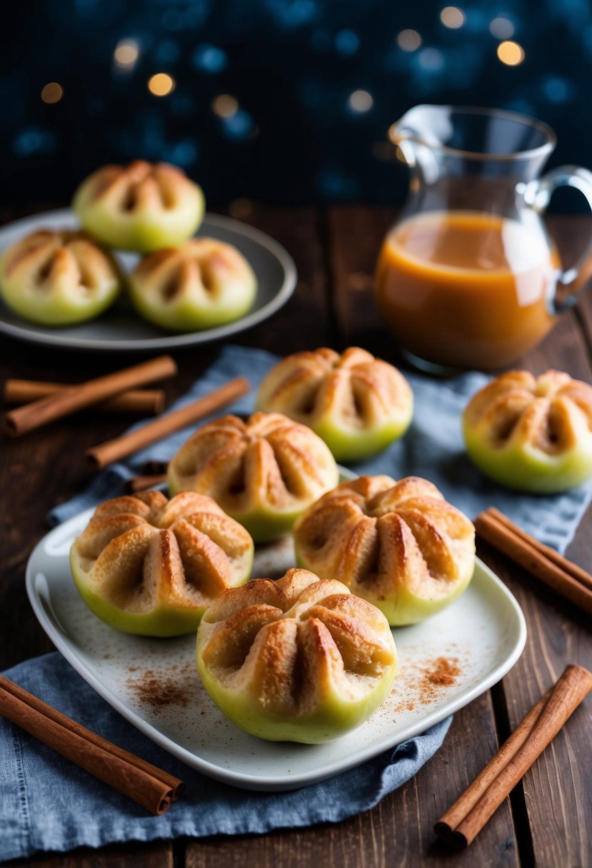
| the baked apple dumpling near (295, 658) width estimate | 73 mm. |
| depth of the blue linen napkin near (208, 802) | 560 mm. |
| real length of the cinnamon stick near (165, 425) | 93 mm. |
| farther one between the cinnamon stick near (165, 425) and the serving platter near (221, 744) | The cinnamon stick. |
